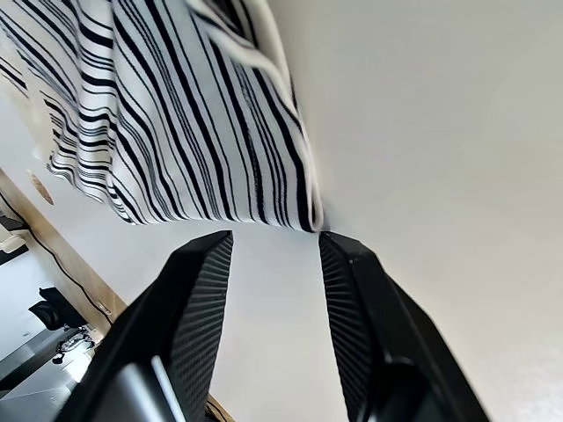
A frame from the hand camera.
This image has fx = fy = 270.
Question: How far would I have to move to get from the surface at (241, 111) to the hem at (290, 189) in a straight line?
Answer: approx. 31 mm

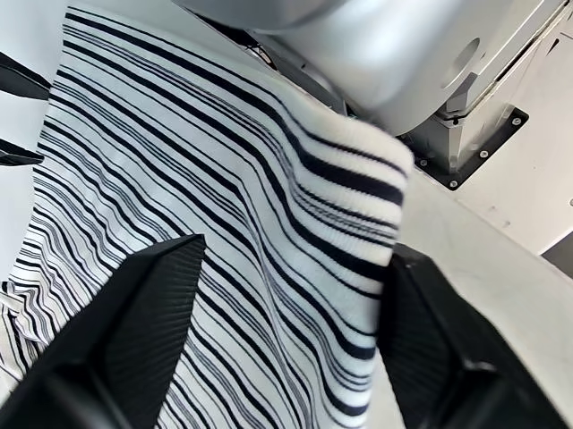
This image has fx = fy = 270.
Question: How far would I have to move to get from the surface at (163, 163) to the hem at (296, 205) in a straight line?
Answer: approx. 100 mm

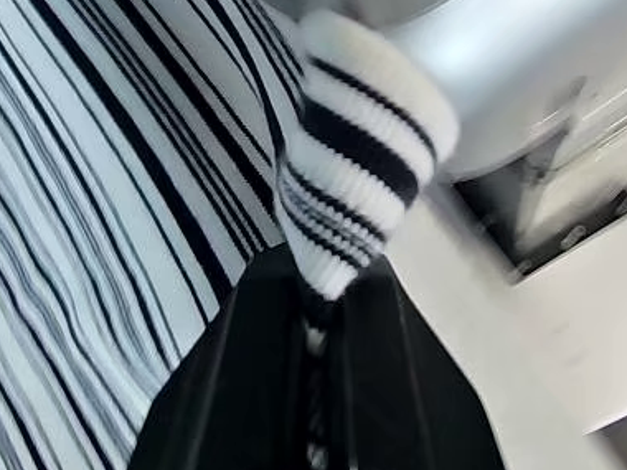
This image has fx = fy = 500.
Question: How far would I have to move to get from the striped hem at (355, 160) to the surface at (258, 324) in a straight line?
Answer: approx. 25 mm

